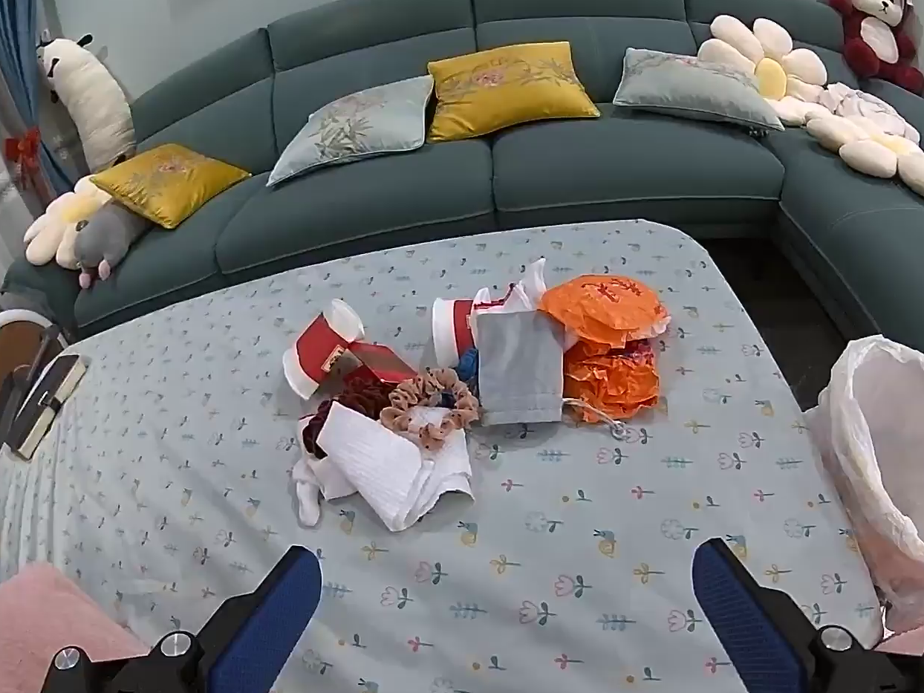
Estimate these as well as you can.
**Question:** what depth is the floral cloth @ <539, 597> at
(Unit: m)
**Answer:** About 0.284 meters.

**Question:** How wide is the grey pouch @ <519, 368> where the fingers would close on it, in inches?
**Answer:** About 2.7 inches.

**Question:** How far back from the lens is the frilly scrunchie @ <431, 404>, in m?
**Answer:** About 0.395 meters.

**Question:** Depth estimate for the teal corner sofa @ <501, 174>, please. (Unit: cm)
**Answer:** About 88.8 centimeters.

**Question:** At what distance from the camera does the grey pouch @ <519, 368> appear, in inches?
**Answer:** About 14.5 inches.

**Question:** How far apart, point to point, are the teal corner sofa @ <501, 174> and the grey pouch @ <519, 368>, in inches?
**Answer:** About 27.6 inches.

